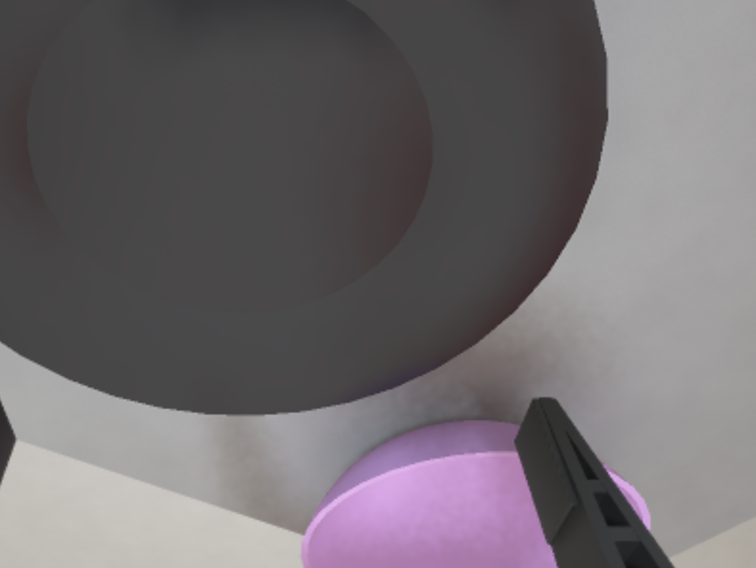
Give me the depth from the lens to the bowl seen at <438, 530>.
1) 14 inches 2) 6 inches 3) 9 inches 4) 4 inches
1
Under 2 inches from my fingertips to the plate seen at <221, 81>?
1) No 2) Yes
1
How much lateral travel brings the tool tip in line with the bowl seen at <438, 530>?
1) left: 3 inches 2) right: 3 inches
2
